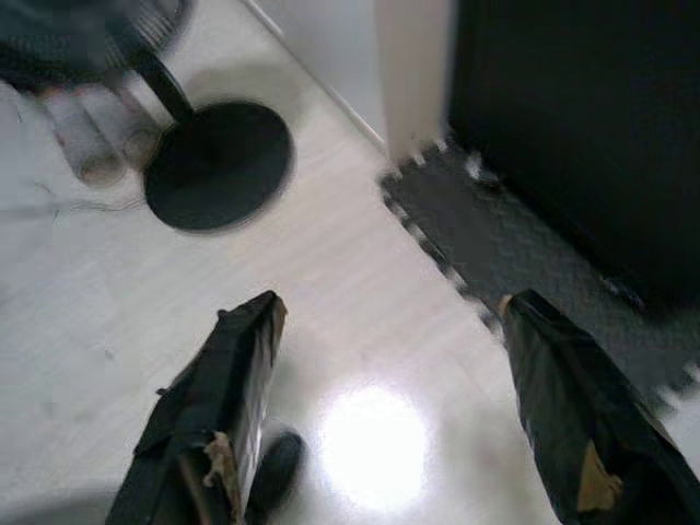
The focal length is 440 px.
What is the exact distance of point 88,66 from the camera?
1.847 ft

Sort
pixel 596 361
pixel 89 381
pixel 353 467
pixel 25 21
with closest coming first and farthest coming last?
pixel 596 361 → pixel 25 21 → pixel 353 467 → pixel 89 381

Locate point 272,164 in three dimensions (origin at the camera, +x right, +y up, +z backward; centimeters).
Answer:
(-15.6, 18.0, -87.8)

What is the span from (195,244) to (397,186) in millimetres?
403

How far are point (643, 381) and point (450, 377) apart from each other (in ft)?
0.88

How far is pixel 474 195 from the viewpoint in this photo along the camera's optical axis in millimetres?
784

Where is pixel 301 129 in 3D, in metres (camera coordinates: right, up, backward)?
(-0.104, 0.260, -0.916)

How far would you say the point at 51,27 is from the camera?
544 millimetres

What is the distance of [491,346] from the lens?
687mm

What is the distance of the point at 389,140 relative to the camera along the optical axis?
0.77 metres

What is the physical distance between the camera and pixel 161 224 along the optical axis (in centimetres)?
88.5

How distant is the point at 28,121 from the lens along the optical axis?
106.0 centimetres

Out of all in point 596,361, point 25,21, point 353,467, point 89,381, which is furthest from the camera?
point 89,381

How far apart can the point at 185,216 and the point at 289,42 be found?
417mm

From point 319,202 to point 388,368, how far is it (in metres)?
0.33

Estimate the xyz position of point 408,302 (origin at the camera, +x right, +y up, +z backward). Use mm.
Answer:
(96, -78, -744)

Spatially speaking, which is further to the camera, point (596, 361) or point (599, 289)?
point (599, 289)

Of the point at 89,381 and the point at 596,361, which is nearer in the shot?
the point at 596,361

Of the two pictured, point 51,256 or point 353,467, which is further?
point 51,256

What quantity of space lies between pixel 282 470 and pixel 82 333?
1.585 feet

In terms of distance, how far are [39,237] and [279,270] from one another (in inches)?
21.07

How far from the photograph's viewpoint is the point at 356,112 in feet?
2.69

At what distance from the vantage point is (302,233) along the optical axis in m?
0.83
